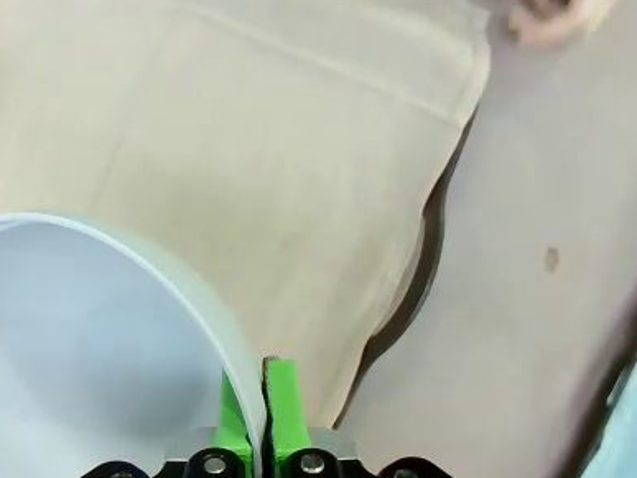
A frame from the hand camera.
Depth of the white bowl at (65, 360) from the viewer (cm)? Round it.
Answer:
16 centimeters
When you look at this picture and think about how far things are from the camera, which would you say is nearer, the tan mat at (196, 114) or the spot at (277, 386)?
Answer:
the spot at (277, 386)
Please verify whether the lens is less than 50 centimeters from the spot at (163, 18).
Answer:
yes
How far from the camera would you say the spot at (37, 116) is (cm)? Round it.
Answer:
38 centimeters
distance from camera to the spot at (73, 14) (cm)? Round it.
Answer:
37 centimeters
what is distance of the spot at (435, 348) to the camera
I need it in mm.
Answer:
393 millimeters
